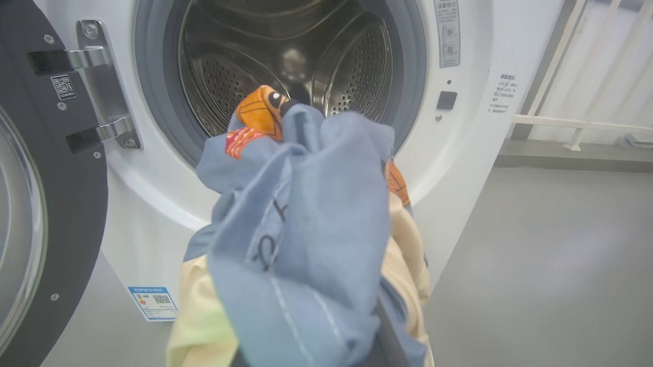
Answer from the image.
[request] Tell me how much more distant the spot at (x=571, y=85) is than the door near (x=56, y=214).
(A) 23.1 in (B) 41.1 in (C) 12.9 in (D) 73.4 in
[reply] (B)
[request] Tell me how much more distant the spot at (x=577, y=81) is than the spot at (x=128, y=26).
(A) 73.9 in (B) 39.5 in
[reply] (B)
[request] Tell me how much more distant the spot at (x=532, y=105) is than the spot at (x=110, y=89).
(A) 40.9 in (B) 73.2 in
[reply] (A)
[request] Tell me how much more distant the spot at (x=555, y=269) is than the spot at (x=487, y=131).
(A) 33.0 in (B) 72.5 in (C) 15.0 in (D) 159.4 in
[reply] (C)
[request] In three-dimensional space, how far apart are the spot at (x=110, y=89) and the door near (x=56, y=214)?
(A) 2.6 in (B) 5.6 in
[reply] (B)
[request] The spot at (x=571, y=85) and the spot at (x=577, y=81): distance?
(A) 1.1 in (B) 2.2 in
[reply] (A)
